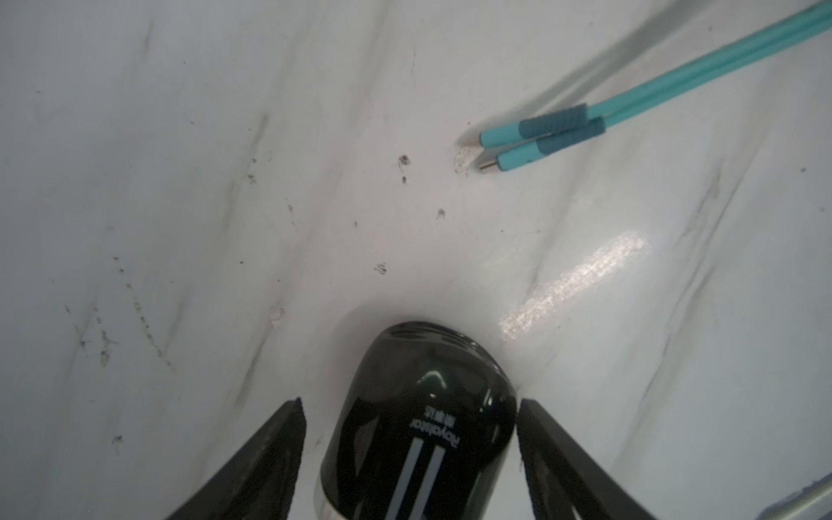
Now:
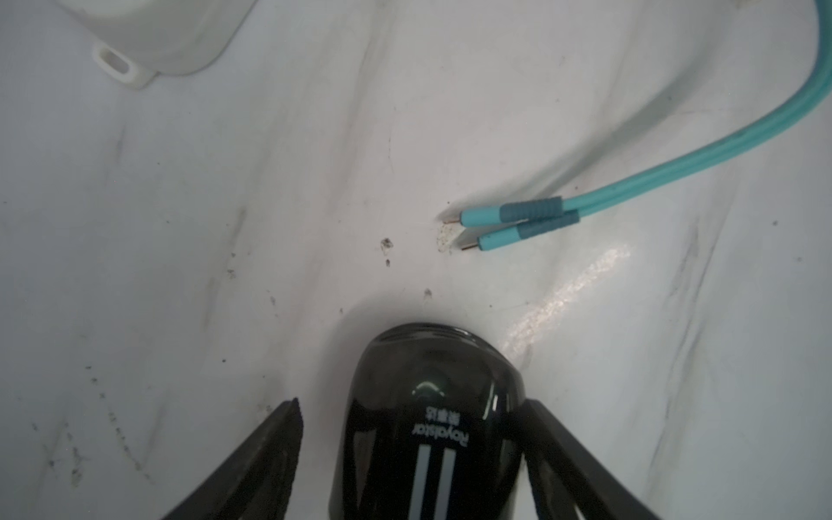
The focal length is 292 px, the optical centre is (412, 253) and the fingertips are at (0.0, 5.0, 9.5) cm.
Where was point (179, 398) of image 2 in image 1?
[199, 294]
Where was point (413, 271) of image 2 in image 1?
[428, 190]
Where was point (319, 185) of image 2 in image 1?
[340, 96]
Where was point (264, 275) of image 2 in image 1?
[283, 183]
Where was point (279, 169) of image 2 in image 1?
[302, 76]
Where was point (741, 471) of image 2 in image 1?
[730, 411]
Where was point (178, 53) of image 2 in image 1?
out of view
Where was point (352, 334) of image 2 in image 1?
[365, 247]
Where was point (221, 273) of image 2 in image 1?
[241, 177]
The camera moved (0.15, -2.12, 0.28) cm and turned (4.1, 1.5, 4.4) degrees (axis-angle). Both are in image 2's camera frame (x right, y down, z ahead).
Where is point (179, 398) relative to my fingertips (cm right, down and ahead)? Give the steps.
In image 1: (199, 294)
Lens distortion: small, but non-square pixels can throw off triangulation
Depth by eye ≈ 11.0 cm
Right of the camera ≈ -8.8 cm
Down from the camera ≈ 5.2 cm
Offset = (right, down, depth) − fingertips = (-8.8, 5.2, 11.0) − (0.0, 5.0, 9.5) = (-8.8, 0.2, 1.5) cm
Between the fingers? no
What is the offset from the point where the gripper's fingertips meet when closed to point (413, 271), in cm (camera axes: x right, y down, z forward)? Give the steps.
In image 1: (428, 190)
Lens distortion: small, but non-square pixels can throw off triangulation
Depth by eye ≈ 11.0 cm
Right of the camera = (x − centre x) × depth ÷ focal length = (413 − 412) × 11.0 ÷ 292 = 0.0 cm
Down from the camera = (y − centre y) × depth ÷ focal length = (271 − 253) × 11.0 ÷ 292 = 0.7 cm
Offset = (right, down, depth) − fingertips = (0.0, 0.7, 11.0) − (0.0, 5.0, 9.5) = (0.0, -4.3, 1.5) cm
Between the fingers? no
